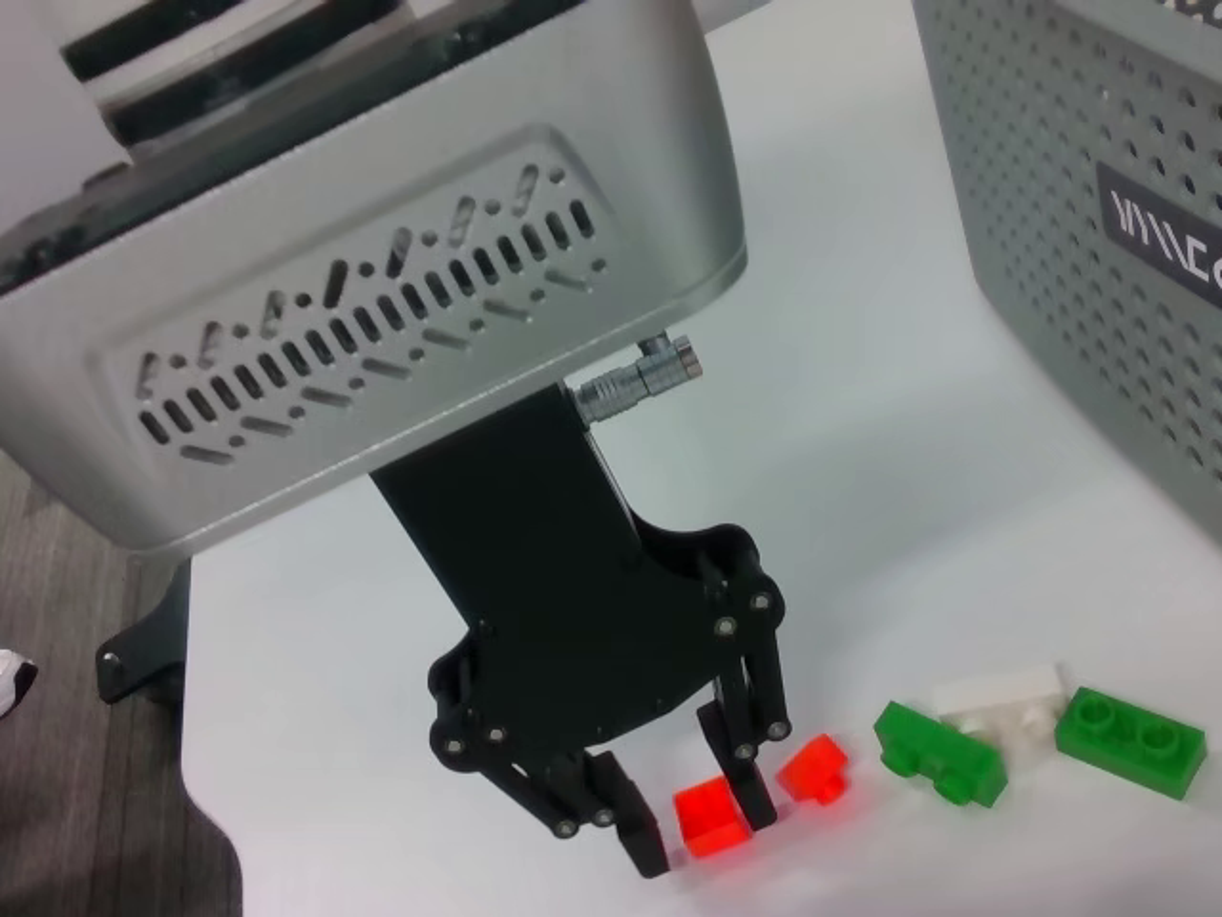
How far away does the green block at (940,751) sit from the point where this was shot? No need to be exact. About 30 cm
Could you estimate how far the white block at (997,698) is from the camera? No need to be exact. About 30 cm
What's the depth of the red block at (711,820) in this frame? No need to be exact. About 31 cm
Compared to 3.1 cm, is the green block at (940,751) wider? Nope
